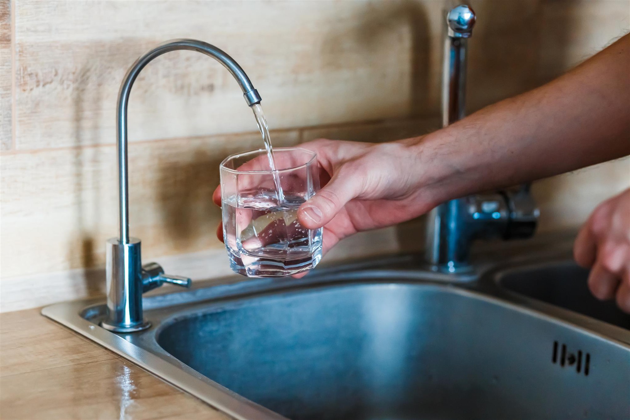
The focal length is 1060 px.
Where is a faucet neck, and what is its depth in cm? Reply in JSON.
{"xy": [125, 100], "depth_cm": 85.7}
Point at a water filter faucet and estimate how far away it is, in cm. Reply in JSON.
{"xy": [126, 246], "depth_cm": 88.6}
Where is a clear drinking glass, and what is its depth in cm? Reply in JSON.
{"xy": [269, 212], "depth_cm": 79.7}
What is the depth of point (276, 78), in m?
1.008
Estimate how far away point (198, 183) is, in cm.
99.5
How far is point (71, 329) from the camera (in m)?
0.881
